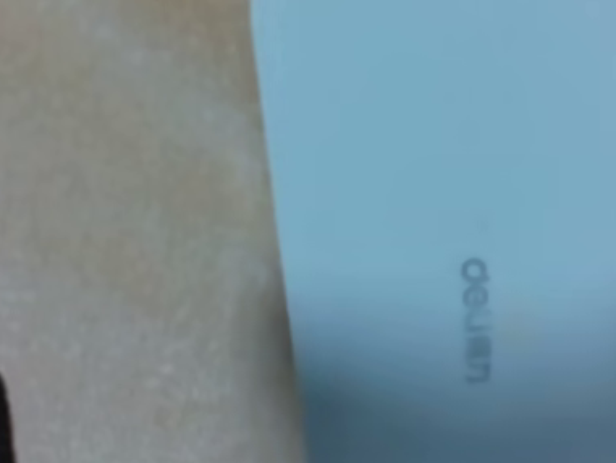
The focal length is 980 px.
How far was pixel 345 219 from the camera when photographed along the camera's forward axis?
15.2 centimetres

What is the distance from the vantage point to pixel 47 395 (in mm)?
194

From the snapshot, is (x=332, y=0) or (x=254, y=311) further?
(x=254, y=311)

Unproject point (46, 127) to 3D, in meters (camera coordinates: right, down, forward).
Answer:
(-0.046, -0.018, 0.175)

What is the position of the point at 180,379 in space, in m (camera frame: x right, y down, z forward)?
(-0.025, 0.029, 0.194)

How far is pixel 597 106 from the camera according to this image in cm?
14.7

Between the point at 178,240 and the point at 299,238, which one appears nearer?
the point at 299,238

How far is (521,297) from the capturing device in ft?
0.509

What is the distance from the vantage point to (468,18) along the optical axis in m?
0.143

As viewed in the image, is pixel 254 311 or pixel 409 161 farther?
pixel 254 311

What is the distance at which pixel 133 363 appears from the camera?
192 millimetres

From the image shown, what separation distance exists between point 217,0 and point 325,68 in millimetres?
34

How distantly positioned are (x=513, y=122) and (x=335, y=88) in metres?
0.027

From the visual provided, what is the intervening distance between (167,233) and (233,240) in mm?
12

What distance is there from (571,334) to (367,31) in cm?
5.8

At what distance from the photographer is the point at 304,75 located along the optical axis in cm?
14.6

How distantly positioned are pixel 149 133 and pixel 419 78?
55 millimetres

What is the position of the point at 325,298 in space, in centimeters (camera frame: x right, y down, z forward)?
(0.3, 1.1, 15.6)

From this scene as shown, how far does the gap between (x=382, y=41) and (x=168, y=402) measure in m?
0.089

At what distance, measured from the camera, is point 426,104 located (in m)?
0.146

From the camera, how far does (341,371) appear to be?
16.0cm
